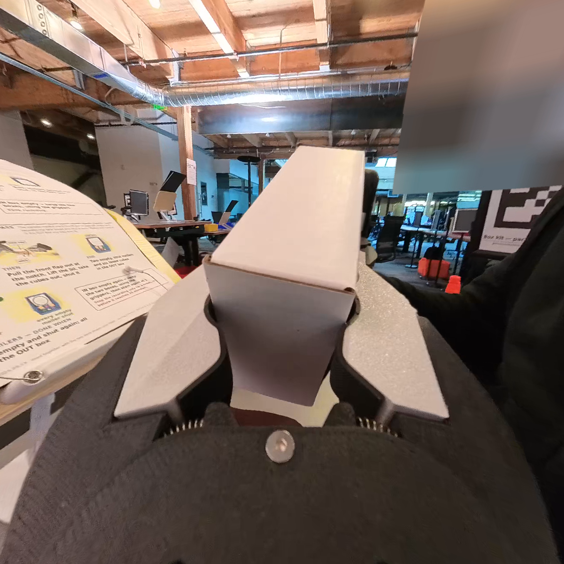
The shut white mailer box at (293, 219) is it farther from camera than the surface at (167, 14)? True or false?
False.
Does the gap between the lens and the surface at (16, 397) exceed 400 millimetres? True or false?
False.
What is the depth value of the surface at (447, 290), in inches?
53.7 inches, roughly.
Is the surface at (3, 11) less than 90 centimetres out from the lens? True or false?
False.
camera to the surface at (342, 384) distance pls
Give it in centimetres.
Roughly 7.1 centimetres from the viewpoint.
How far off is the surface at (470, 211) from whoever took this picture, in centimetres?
I'd estimate 304.6 centimetres.
